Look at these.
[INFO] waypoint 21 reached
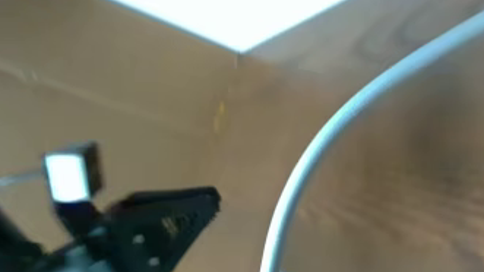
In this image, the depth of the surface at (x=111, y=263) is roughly 35 cm.
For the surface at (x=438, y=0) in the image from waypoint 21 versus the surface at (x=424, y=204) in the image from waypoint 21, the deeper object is the surface at (x=438, y=0) in the image from waypoint 21.
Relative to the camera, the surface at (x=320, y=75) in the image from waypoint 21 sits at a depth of 75 cm.
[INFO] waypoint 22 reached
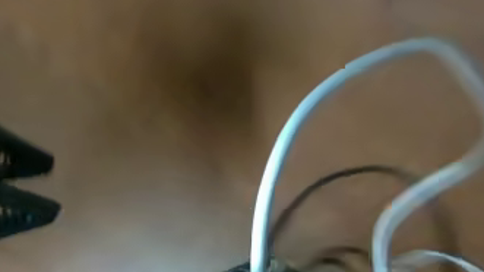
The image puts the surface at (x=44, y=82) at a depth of 53 cm.
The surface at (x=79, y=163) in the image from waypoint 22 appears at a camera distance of 50 cm.
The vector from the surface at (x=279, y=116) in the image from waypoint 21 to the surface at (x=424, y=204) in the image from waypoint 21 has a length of 40 cm.
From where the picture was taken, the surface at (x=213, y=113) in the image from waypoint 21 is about 114 cm away.
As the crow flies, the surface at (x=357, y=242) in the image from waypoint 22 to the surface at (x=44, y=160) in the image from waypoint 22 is 27 cm.
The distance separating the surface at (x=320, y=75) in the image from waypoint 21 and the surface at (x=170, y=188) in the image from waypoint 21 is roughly 50 cm.
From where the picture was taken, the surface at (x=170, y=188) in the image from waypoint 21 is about 110 cm away.
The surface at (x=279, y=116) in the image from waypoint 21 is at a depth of 84 cm.
